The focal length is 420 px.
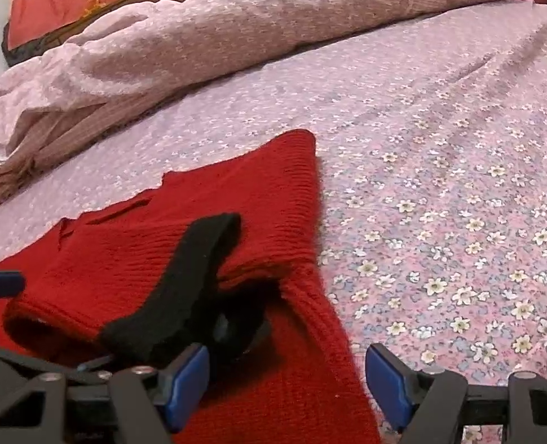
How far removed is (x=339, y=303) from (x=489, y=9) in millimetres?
667

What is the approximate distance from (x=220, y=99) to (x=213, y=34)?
0.431ft

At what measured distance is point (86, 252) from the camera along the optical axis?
29.9 cm

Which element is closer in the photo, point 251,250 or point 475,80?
point 251,250

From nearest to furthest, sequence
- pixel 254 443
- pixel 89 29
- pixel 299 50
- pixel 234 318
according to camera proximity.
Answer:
1. pixel 254 443
2. pixel 234 318
3. pixel 299 50
4. pixel 89 29

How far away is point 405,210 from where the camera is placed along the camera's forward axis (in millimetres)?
258

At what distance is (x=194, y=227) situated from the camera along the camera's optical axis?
0.262 meters

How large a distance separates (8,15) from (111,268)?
2.983 meters

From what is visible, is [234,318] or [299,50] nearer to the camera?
[234,318]

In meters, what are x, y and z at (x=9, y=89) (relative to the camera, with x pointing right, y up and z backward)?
(-0.780, 0.406, -1.021)

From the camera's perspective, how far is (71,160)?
0.690 m

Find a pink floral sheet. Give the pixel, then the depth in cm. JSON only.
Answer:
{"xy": [534, 186], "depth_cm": 23.5}

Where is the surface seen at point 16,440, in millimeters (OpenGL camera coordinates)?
(-45, -37, -55)

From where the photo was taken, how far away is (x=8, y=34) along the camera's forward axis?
2108 mm

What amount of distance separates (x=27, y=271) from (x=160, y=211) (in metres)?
0.171

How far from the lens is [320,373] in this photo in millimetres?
179

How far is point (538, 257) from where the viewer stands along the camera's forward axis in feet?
0.628

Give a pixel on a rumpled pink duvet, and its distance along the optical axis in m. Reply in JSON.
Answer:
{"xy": [224, 28], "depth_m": 0.647}

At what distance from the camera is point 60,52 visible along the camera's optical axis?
1090 mm
